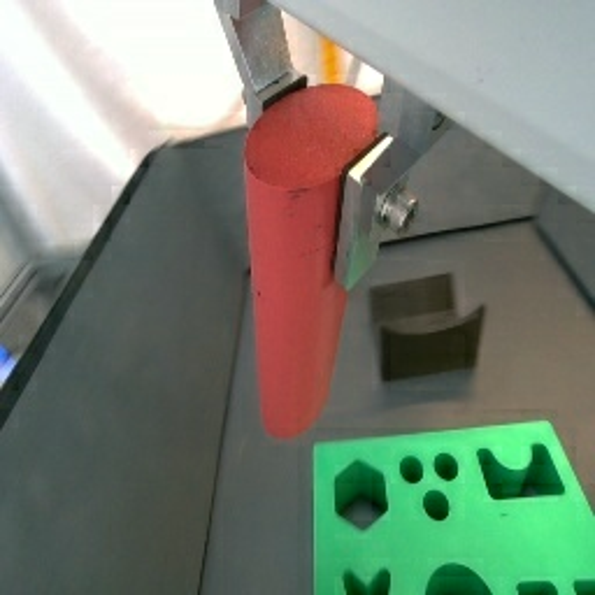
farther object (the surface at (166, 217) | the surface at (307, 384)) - The surface at (166, 217).
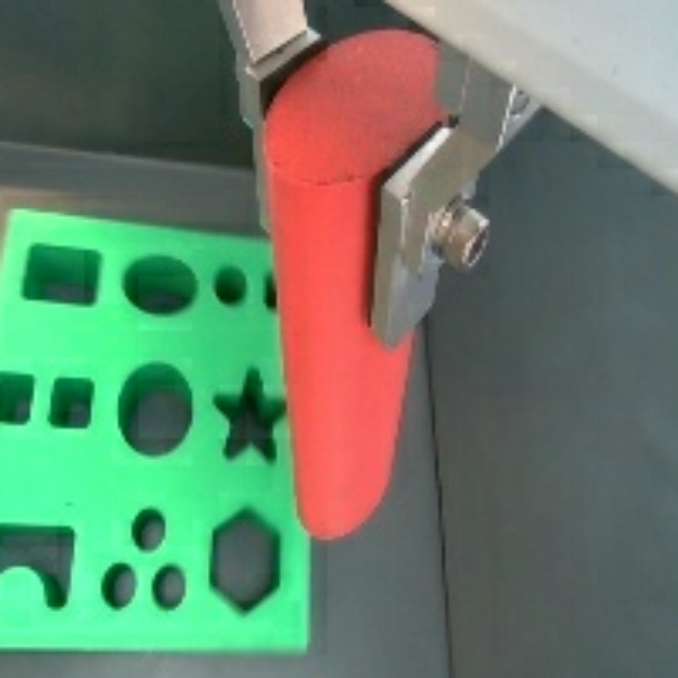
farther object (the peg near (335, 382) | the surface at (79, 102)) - The surface at (79, 102).
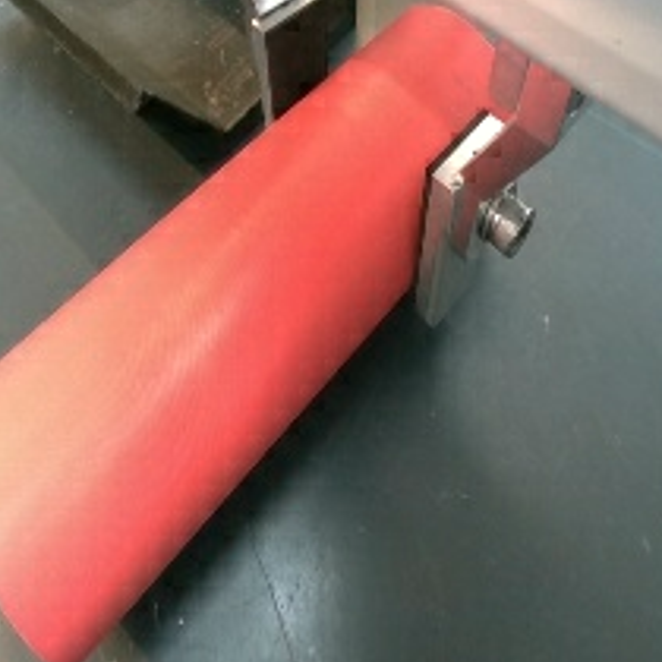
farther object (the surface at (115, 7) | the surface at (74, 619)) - The surface at (115, 7).
